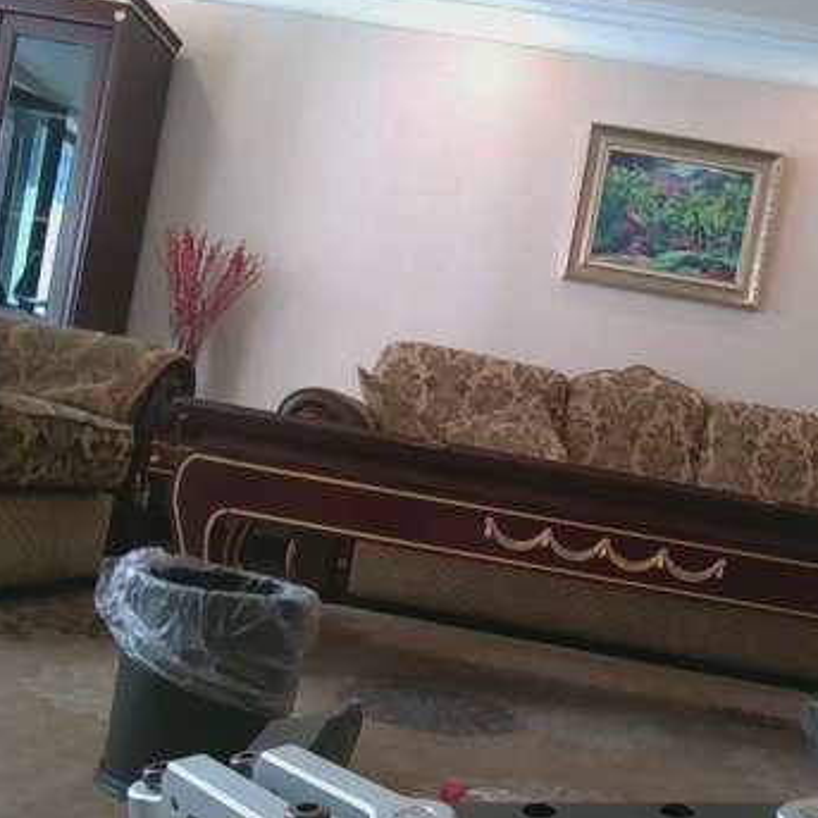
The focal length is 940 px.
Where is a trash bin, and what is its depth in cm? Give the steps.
Position in the image: (208, 637)
Endpoints: (118, 673), (299, 673)
Apparent size = 299 - 118 = 181 px
Actual size ≈ 21.5 cm
Depth = focal length * actual size / apparent size = 940 * 21.5 / 181 = 111.7 cm
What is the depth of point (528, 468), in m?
1.684
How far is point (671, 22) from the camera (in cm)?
381.1
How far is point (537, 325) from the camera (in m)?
3.854
